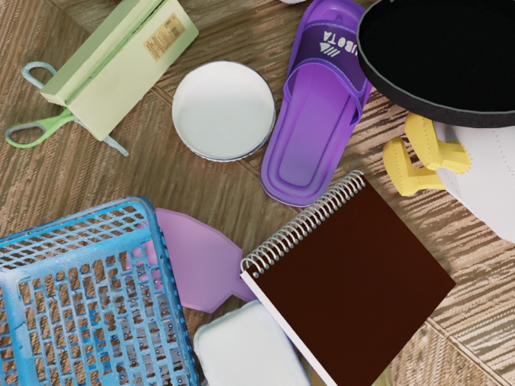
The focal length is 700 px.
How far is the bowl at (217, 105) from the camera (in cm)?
81.7
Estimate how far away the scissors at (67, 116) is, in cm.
84.5
